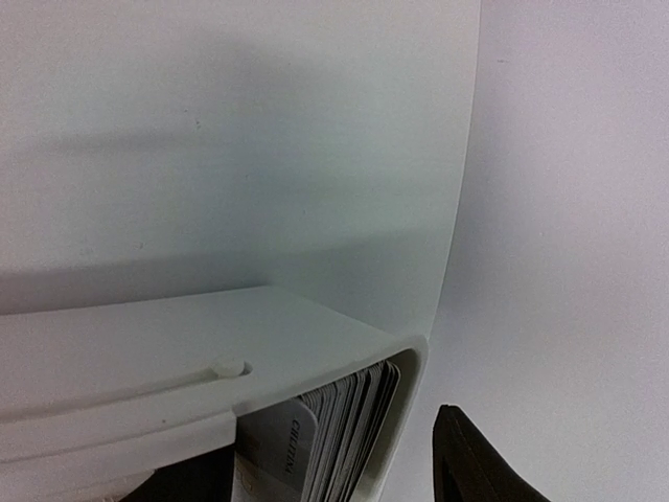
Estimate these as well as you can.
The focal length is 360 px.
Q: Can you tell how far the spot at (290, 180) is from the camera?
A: I'd say 12.6 centimeters.
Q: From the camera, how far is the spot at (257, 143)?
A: 11.2 centimeters from the camera.
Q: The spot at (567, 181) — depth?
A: Roughly 19.0 centimeters.
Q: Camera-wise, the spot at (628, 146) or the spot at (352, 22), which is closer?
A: That would be the spot at (352, 22).
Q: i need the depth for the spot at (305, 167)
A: The camera is 12.9 centimeters from the spot at (305, 167).
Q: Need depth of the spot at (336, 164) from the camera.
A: Estimated at 13.9 centimeters.
